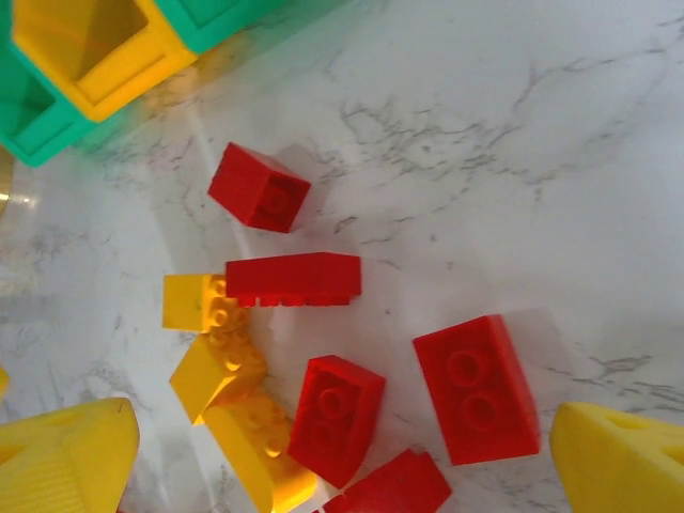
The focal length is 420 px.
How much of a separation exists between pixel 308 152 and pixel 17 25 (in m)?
0.221

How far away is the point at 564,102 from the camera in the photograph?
16.0cm

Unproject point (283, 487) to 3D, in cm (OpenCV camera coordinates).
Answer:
(-2.7, 10.7, 19.5)

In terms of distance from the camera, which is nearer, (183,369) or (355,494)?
(355,494)

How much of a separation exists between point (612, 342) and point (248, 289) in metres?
0.154

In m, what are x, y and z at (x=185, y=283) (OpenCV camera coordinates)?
(-0.088, 0.013, 0.236)

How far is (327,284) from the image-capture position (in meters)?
0.183

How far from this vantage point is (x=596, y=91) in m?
0.154

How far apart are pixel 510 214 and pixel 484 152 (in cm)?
2.9

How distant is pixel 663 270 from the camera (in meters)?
0.140

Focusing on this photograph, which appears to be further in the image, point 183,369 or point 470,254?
point 183,369

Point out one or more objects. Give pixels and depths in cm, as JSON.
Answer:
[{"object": "legos", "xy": [476, 388], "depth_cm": 15.3}]

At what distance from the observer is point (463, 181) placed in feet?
0.594

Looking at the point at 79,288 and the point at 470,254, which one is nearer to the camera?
the point at 470,254

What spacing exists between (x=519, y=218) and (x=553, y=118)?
1.60 inches

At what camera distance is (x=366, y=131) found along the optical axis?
211 mm

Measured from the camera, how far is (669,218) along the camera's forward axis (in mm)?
140

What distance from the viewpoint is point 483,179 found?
0.176 metres
